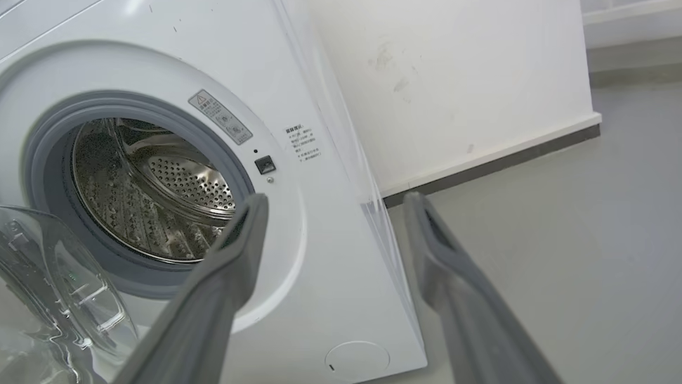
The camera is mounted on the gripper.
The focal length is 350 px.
Between point x=559, y=137 and point x=260, y=222, the lens is nearest to point x=260, y=222.
Between point x=494, y=154 and point x=79, y=116, the lens is nearest to point x=79, y=116.
Between point x=440, y=188 and point x=250, y=84, the lens is nearest to point x=250, y=84.
Point x=584, y=302 lies at roughly 657 millimetres from the camera.
Taking depth into account, point x=250, y=84 and point x=559, y=137 are 1019 millimetres apart.
